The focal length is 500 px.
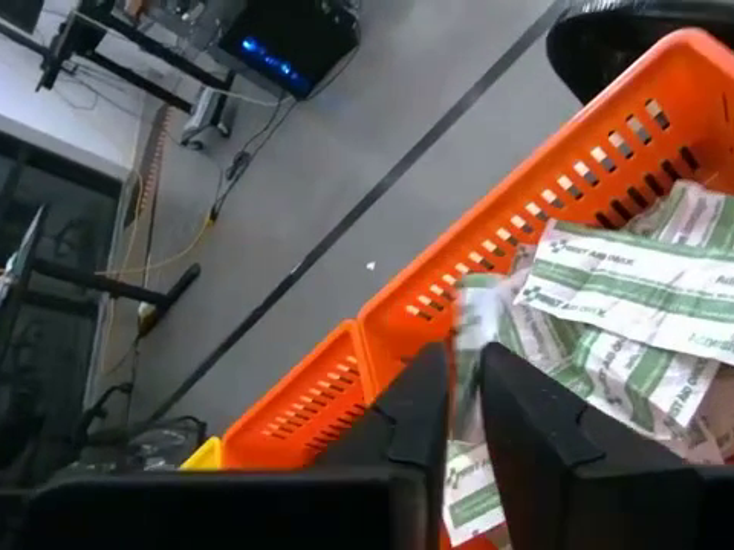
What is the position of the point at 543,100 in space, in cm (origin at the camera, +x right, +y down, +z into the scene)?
(51.5, -51.1, 139.7)

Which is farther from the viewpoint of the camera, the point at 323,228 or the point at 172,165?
the point at 172,165

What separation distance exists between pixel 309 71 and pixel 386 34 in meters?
0.485

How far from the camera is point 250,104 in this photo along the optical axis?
333.5cm

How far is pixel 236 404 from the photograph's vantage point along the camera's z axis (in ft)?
7.205

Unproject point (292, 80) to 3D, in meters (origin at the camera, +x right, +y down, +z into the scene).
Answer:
(-0.376, -1.006, 2.609)

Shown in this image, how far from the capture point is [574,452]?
0.058 metres

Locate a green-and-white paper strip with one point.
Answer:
(468, 402)

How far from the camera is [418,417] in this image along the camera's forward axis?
0.230ft

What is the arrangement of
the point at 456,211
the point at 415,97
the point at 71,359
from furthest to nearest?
the point at 71,359
the point at 415,97
the point at 456,211

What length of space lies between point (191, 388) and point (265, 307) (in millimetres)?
657

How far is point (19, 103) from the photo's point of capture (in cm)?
454.6

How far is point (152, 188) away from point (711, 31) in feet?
15.501

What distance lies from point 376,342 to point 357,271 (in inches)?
64.86

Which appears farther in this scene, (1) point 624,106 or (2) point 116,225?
(2) point 116,225

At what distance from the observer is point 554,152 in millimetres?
156

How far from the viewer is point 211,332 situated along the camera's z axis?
2.627m

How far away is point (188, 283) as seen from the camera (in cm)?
308.6
